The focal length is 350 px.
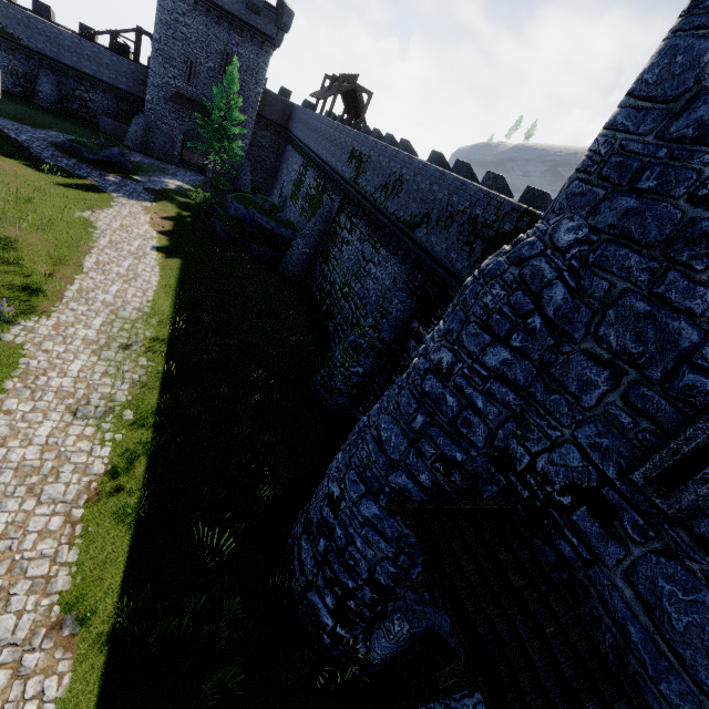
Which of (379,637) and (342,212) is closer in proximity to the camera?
(379,637)

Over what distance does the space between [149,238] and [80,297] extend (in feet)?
30.1

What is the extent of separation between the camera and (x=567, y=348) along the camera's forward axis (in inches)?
208

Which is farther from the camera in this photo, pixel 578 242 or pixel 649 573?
pixel 578 242

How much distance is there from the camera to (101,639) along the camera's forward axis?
22.6ft

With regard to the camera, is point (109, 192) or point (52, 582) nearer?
point (52, 582)

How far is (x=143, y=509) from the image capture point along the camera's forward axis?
875 cm

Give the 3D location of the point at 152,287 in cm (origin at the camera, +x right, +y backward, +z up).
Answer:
(-986, -1730, 327)

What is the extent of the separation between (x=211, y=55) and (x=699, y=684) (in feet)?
155

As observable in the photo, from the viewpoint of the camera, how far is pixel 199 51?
1316 inches

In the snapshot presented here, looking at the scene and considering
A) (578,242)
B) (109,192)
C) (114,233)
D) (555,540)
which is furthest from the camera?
(109,192)

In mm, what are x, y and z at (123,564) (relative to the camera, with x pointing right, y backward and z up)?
(-5197, -7977, -4724)

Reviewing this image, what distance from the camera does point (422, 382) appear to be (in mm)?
6902

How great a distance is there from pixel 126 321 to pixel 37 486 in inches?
304

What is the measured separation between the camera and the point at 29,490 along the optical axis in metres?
8.27

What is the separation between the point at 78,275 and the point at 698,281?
1984 cm

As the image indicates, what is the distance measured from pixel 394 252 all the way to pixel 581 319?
1151 cm

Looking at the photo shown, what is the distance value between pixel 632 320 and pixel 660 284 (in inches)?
20.4

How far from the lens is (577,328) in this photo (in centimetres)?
520

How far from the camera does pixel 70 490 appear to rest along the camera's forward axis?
340 inches

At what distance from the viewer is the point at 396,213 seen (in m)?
15.6

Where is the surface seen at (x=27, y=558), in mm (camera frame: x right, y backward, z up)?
(-6738, -7297, -4207)

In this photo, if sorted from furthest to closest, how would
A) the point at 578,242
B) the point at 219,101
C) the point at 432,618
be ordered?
the point at 219,101 > the point at 432,618 > the point at 578,242
